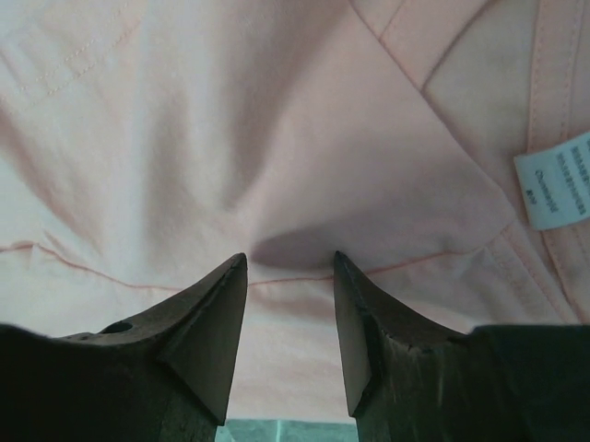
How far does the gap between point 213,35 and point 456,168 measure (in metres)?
0.097

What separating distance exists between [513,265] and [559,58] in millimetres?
70

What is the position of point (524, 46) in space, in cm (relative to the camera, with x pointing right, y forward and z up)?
(6.5, 10.5, 5.1)

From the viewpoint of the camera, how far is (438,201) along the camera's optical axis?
130 mm

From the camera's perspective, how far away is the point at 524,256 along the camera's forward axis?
130 millimetres

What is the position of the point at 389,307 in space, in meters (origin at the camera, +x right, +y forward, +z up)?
(0.022, 0.091, -0.022)

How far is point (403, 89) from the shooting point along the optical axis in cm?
11.8

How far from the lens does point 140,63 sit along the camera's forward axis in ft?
0.458

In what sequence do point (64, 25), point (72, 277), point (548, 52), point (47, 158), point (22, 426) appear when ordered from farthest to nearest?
point (72, 277) > point (47, 158) > point (64, 25) > point (548, 52) > point (22, 426)

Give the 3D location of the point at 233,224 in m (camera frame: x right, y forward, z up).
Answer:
(-0.030, 0.158, -0.002)

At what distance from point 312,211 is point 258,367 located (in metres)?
0.098

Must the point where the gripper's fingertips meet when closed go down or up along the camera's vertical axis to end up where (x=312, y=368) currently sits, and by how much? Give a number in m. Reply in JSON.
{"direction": "down", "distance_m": 0.057}

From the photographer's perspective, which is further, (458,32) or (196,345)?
(458,32)

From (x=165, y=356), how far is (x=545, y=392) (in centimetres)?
5.7

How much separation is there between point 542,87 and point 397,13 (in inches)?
1.93

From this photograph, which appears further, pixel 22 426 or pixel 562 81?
pixel 562 81

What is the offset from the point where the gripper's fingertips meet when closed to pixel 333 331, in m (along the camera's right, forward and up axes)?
(0.020, 0.018, -0.033)

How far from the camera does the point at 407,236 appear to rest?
139 mm

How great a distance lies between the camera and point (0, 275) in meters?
0.223

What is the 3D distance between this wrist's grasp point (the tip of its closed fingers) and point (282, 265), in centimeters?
1.2

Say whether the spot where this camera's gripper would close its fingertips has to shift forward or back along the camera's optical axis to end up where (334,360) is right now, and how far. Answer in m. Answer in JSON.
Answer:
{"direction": "forward", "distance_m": 0.025}

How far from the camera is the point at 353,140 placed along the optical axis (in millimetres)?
130

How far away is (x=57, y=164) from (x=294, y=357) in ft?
0.489

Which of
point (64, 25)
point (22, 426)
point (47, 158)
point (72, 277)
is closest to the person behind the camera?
point (22, 426)

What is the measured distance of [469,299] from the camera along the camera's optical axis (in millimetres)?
138

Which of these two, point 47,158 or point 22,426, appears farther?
point 47,158

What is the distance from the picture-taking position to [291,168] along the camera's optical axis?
14.0 cm
